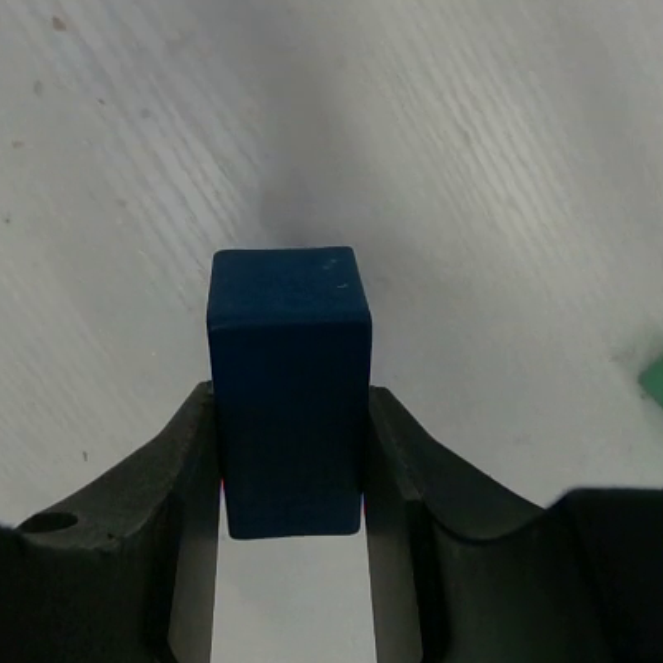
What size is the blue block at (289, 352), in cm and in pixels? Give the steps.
True size ≈ 6.1 cm
Edge pixels: (287, 251), (293, 535)
Size in the image = sqrt((293 - 287)^2 + (535 - 251)^2) = 284 px
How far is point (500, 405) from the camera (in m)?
0.186
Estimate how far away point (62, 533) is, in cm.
6.5
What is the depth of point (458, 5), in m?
0.149
